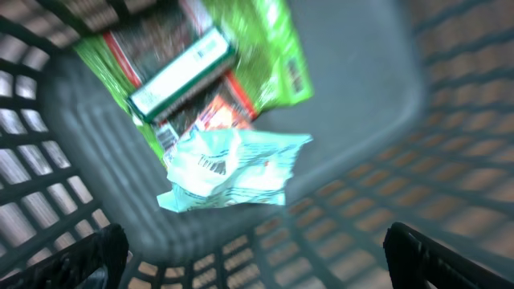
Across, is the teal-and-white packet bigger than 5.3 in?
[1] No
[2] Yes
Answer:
1
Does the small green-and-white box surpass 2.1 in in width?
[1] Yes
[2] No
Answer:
2
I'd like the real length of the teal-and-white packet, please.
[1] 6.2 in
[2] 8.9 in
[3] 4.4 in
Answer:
3
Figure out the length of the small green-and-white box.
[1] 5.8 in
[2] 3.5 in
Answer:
2
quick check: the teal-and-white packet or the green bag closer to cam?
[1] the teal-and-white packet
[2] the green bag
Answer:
1
